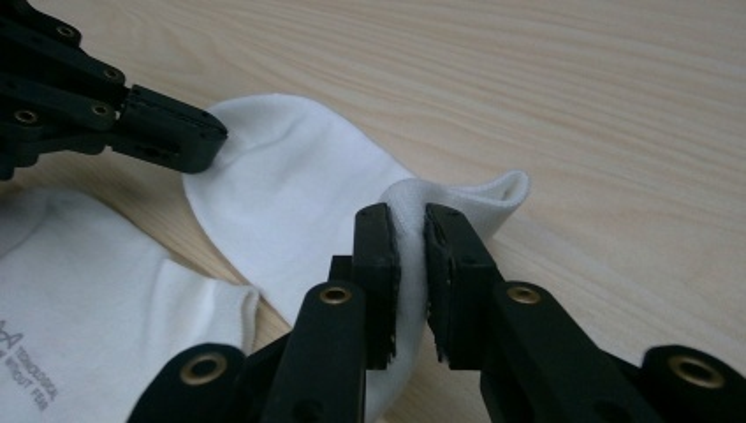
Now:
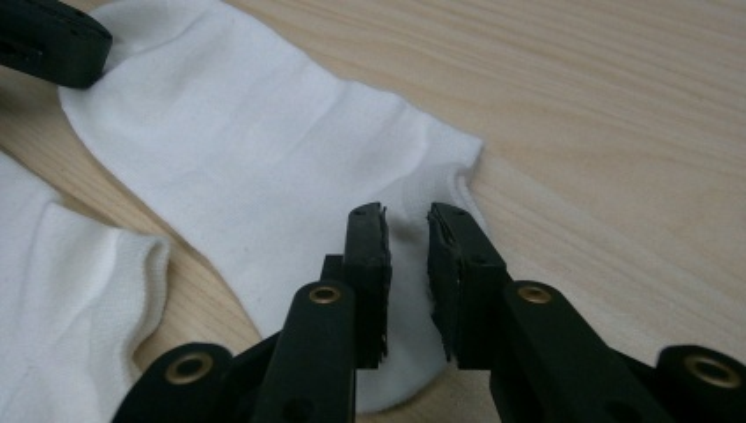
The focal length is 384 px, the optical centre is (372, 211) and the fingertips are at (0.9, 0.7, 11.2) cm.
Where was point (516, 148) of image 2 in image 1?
[541, 209]
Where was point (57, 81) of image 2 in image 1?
[181, 170]
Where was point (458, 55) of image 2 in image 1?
[488, 126]
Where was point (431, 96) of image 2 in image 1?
[466, 163]
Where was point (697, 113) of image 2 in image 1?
[703, 175]
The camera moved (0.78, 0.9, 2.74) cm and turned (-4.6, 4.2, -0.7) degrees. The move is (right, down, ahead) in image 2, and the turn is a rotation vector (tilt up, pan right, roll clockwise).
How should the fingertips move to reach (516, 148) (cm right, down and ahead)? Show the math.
Match in image 1: (541, 209)
Lens distortion: small
Without the rotation = (541, 209) rotated by (4.6, -4.2, 0.7) degrees = (509, 180)
Disparity in y = 180 − 148 = 32 px
Pixels from centre = 180 − 211 = -31 px
Depth = (focal length × move down − pixels from centre × move ahead) ÷ disparity = (384 × 0.9 − (-31) × 2.74) ÷ 32 = (345.6 − (-84.94)) ÷ 32 = 430.54 ÷ 32 = 13.5 cm
Right of the camera = (x − centre x) × depth ÷ focal length = (516 − 372) × 13.5 ÷ 384 = 5.1 cm
Down from the camera = (y − centre y) × depth ÷ focal length = (148 − 211) × 13.5 ÷ 384 = -2.2 cm
Offset = (right, down, depth) − fingertips = (5.1, -2.2, 13.5) − (0.9, 0.7, 11.2) = (4.2, -2.9, 2.3) cm
If I closed now, would that point be between the fingertips? no
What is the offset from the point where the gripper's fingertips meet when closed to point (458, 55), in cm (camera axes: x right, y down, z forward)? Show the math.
Match in image 1: (488, 126)
Lens distortion: small
Without the rotation = (488, 126) rotated by (4.6, -4.2, 0.7) degrees = (461, 96)
Disparity in y = 96 − 55 = 41 px
Pixels from centre = 96 − 211 = -115 px
Depth = (focal length × move down − pixels from centre × move ahead) ÷ disparity = (384 × 0.9 − (-115) × 2.74) ÷ 41 = (345.6 − (-315.1)) ÷ 41 = 660.7 ÷ 41 = 16.1 cm
Right of the camera = (x − centre x) × depth ÷ focal length = (458 − 372) × 16.1 ÷ 384 = 3.6 cm
Down from the camera = (y − centre y) × depth ÷ focal length = (55 − 211) × 16.1 ÷ 384 = -6.5 cm
Offset = (right, down, depth) − fingertips = (3.6, -6.5, 16.1) − (0.9, 0.7, 11.2) = (2.7, -7.2, 4.9) cm
If I closed now, would that point be between the fingertips? no
